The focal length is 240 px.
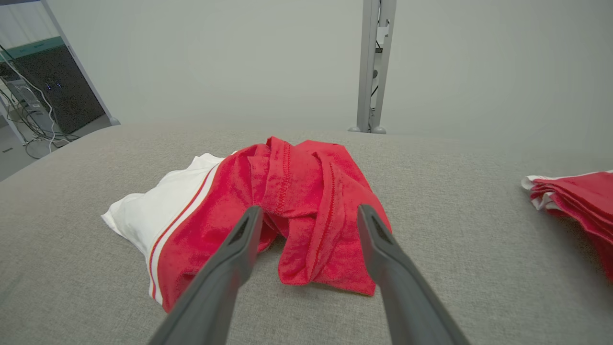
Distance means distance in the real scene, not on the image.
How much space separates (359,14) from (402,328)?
65.7cm

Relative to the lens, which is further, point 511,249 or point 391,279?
point 511,249

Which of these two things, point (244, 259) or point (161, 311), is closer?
point (244, 259)

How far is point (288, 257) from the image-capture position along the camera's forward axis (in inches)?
6.73

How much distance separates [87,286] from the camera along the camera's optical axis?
0.22 m

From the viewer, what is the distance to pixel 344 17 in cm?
54.6

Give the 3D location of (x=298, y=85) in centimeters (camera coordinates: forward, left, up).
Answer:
(67.5, 2.3, 30.2)

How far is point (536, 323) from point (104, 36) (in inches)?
45.30

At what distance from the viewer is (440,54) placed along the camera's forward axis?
1.788 ft

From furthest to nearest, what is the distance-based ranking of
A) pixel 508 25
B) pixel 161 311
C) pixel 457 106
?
1. pixel 457 106
2. pixel 508 25
3. pixel 161 311

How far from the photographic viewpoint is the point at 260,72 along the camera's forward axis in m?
0.68

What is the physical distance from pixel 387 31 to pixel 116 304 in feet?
2.26

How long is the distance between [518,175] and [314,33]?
533 millimetres

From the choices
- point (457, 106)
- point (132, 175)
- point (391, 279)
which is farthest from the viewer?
point (457, 106)

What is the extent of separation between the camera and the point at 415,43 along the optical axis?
0.55 metres

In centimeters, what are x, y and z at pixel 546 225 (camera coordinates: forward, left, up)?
(22.8, -24.2, -3.4)

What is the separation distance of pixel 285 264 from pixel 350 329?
0.224 feet

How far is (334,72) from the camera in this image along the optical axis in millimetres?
630

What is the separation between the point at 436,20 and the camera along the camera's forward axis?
19.98 inches

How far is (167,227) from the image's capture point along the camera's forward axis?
193mm

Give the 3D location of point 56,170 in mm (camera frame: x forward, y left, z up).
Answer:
(392, 432, 36)

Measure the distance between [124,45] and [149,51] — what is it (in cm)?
9.3

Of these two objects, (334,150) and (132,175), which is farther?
(132,175)
